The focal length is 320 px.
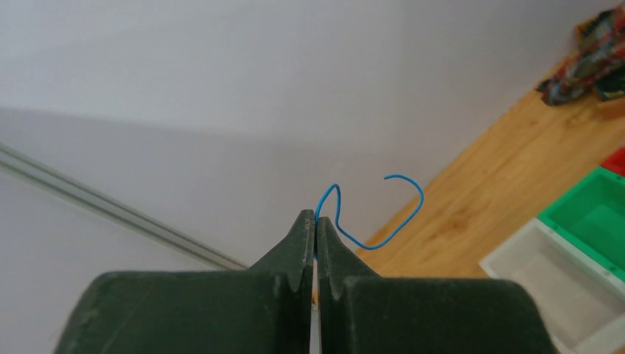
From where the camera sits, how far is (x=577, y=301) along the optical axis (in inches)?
19.21

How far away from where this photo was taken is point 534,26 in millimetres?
688

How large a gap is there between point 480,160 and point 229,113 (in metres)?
0.583

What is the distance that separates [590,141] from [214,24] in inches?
28.71

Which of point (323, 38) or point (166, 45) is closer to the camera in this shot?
point (166, 45)

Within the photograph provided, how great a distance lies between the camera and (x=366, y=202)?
0.818 m

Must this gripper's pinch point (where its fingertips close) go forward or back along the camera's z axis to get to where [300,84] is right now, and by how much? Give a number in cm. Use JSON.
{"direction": "forward", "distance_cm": 48.2}

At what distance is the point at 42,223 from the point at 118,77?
330 mm

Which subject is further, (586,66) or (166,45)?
(586,66)

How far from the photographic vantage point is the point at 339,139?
2.333 feet

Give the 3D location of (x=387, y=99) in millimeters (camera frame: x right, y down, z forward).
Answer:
(150, -176, 691)

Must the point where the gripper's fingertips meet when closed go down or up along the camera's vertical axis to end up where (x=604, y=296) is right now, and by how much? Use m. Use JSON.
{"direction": "down", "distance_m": 0.155}

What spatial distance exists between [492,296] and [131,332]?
3.7 centimetres

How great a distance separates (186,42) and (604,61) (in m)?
0.730

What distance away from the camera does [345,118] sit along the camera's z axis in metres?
0.690

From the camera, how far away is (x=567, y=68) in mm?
645

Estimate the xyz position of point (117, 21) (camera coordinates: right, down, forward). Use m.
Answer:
(-0.326, -0.259, 0.511)

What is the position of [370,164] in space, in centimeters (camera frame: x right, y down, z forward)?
(12.5, -3.9, 76.2)

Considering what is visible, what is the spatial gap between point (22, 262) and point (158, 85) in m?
0.455

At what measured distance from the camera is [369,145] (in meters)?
0.736

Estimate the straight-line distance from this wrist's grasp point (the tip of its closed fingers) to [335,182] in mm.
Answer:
617

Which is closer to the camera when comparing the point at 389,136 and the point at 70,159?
the point at 70,159

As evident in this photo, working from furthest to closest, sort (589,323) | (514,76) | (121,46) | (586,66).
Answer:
1. (514,76)
2. (586,66)
3. (121,46)
4. (589,323)

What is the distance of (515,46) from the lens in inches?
27.53

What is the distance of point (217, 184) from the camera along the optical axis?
0.694 metres

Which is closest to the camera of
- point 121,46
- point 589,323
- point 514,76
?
point 589,323

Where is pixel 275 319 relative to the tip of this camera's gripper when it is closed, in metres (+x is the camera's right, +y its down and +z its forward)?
(-0.004, -0.002, -0.112)
